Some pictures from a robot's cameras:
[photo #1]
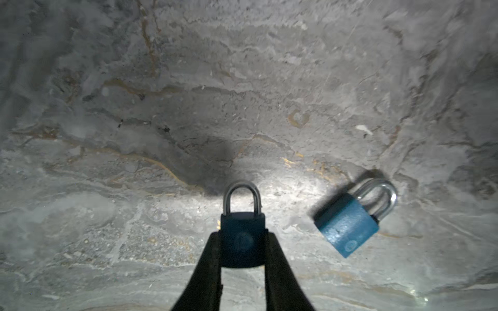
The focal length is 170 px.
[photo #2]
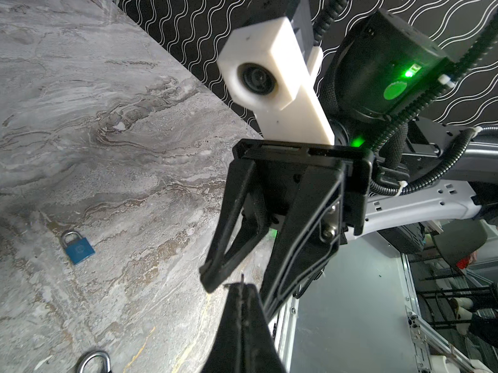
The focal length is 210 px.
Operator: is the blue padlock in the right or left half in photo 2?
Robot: Left
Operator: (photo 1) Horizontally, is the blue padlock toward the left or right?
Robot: Right
